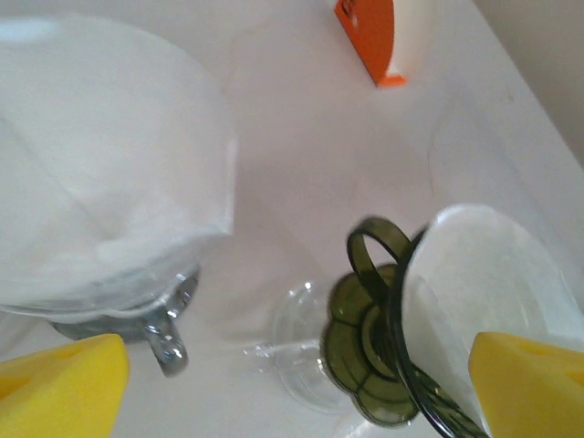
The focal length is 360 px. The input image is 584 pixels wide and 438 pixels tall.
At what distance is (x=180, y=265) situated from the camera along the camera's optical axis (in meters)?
0.12

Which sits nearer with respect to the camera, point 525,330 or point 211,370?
point 525,330

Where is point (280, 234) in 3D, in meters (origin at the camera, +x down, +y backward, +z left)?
(0.015, -0.329, 0.011)

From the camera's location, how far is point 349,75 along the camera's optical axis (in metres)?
0.44

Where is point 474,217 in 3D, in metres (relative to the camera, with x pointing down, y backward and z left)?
(0.000, -0.166, -0.085)

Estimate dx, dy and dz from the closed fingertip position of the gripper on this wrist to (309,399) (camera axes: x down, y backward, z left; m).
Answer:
(0.111, -0.195, -0.012)

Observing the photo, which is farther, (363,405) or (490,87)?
(490,87)

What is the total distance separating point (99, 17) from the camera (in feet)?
1.11

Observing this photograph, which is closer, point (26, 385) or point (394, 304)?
point (26, 385)

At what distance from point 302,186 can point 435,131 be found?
21.6 cm

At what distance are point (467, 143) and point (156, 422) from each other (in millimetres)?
464

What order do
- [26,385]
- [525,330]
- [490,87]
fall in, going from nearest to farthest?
[26,385]
[525,330]
[490,87]

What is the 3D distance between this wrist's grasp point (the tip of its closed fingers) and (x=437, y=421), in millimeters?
78

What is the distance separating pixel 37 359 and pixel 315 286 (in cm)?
26.0

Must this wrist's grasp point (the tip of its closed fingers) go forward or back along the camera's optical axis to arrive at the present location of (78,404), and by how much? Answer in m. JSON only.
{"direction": "back", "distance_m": 0.018}

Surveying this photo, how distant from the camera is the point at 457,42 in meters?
0.55

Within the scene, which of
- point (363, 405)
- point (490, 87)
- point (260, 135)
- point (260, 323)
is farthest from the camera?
point (490, 87)

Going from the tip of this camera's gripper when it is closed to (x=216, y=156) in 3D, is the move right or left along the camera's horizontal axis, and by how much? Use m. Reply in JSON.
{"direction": "left", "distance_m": 0.028}

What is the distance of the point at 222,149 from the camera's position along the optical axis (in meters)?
0.13

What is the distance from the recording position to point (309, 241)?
338 mm

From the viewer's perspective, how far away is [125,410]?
0.24 metres

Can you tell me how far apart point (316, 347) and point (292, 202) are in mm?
133

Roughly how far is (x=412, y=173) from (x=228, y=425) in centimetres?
31.7

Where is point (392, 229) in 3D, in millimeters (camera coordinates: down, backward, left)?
(5, -173, -48)

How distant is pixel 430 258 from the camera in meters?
0.16

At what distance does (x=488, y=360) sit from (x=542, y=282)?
4.52 inches

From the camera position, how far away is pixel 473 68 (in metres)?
0.54
